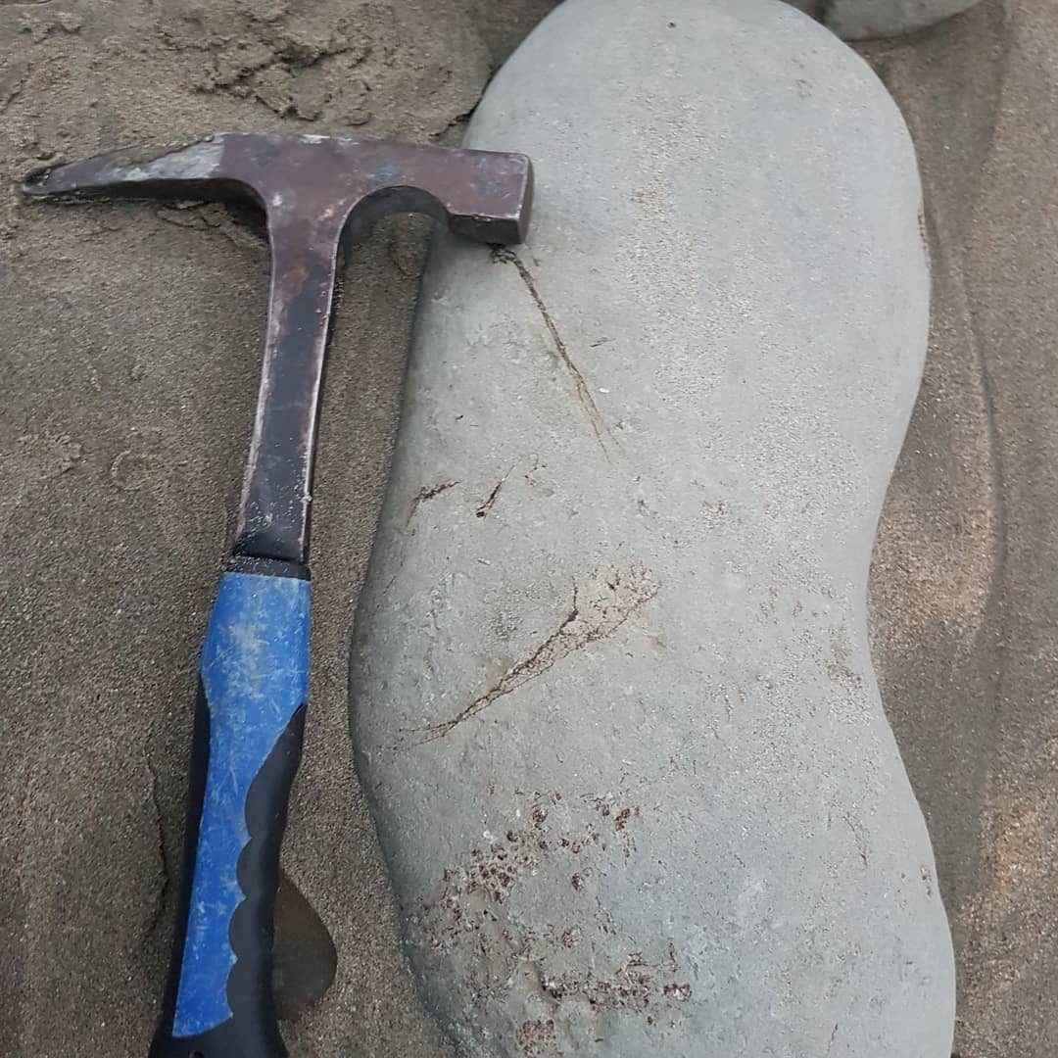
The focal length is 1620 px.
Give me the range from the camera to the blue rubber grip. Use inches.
21.0 inches
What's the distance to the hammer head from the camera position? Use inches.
23.0 inches
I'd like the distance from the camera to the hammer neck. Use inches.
22.1 inches
